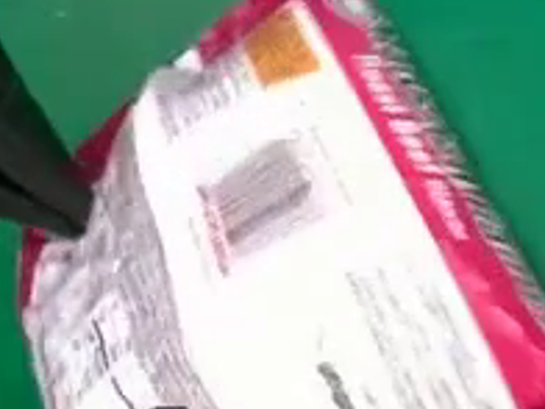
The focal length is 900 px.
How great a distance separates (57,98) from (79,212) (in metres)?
0.065

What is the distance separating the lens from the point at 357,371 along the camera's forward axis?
0.164 metres

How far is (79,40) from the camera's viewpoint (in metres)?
0.300

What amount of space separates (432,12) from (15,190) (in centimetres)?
11.3

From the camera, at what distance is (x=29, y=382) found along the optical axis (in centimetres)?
24.9

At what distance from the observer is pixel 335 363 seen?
0.545ft

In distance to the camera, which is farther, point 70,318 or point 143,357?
point 70,318

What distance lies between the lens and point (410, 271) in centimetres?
16.9

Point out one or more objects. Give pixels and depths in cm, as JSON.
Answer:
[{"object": "red-edged packet", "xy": [312, 321], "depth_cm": 17.2}]

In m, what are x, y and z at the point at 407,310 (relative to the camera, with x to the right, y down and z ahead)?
(0.025, 0.019, 0.165)

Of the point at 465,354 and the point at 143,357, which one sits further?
the point at 143,357

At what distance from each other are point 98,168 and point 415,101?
86mm

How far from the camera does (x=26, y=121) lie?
236 mm

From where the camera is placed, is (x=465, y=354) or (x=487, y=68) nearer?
(x=465, y=354)

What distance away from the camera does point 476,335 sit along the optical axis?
15.8 cm

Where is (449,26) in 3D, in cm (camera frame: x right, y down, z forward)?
(4.4, -4.4, 22.6)

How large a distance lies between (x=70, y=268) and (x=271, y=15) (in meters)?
0.076

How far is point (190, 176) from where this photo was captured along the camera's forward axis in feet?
0.669
